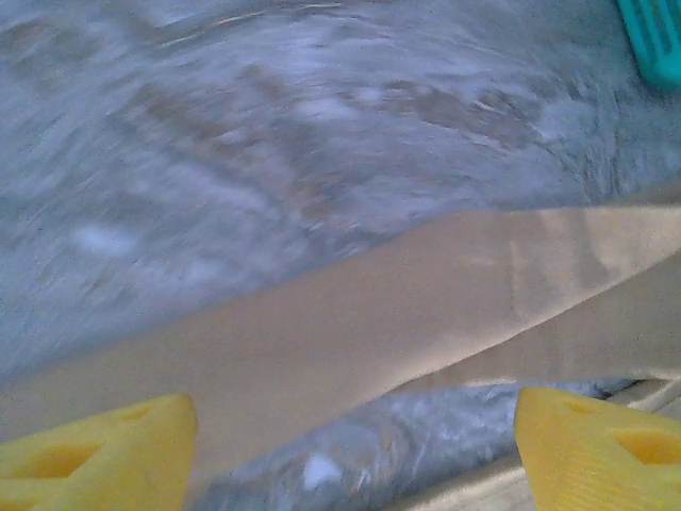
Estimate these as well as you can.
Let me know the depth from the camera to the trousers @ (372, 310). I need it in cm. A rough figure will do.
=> approximately 25 cm
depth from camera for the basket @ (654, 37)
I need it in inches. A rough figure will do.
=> approximately 12 in
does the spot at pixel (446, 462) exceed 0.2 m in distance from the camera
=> yes
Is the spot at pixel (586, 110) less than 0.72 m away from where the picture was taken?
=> yes
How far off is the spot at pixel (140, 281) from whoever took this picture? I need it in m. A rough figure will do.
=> approximately 0.23 m
